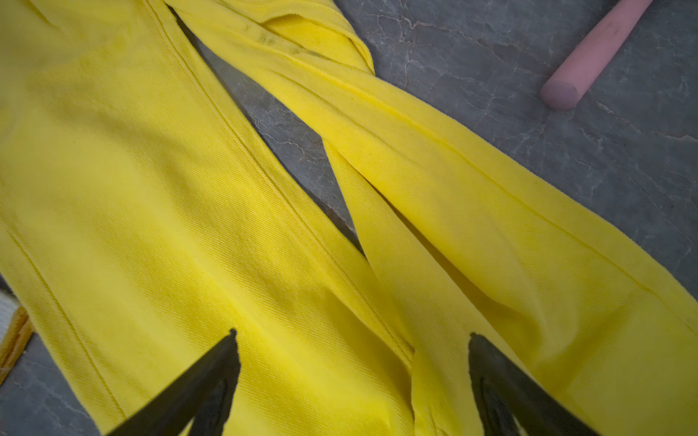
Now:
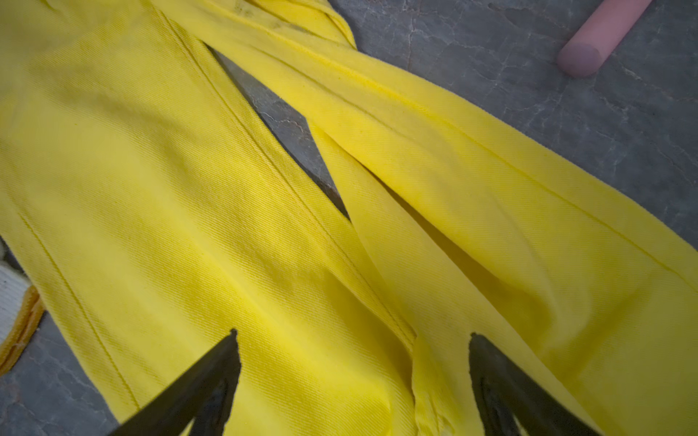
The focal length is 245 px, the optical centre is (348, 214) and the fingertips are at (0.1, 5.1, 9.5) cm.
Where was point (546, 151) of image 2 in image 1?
[533, 177]
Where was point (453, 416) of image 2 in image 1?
[452, 429]
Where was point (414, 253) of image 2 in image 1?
[419, 270]
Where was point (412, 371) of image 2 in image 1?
[411, 387]
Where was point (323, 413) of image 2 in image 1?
[322, 432]
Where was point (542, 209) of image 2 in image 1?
[533, 231]
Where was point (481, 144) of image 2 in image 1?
[479, 168]
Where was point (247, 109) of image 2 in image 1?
[249, 130]
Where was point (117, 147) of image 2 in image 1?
[117, 166]
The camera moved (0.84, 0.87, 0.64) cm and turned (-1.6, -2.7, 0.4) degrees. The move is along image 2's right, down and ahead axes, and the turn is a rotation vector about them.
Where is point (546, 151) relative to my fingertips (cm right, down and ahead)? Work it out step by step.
Same point in image 1: (533, 177)
Lens distortion: small, but non-square pixels can throw off triangulation
Depth by eye ≈ 17.1 cm
Right of the camera ≈ 13.8 cm
Down from the camera ≈ -4.1 cm
From the fingertips = (right, down, depth) − fingertips = (13.8, -4.1, 17.1) − (0.1, 5.1, 9.5) = (13.7, -9.2, 7.6) cm
Would the fingertips close on that exact spot? no
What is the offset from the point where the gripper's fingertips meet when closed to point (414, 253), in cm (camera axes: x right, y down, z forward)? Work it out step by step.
Same point in image 1: (419, 270)
Lens distortion: small, but non-square pixels can throw off triangulation
Depth by eye ≈ 15.7 cm
Right of the camera = (x − centre x) × depth / focal length = (414 − 348) × 15.7 / 245 = 4.2 cm
Down from the camera = (y − centre y) × depth / focal length = (253 − 214) × 15.7 / 245 = 2.5 cm
From the fingertips = (right, down, depth) − fingertips = (4.2, 2.5, 15.7) − (0.1, 5.1, 9.5) = (4.1, -2.6, 6.2) cm
Would the fingertips close on that exact spot? no
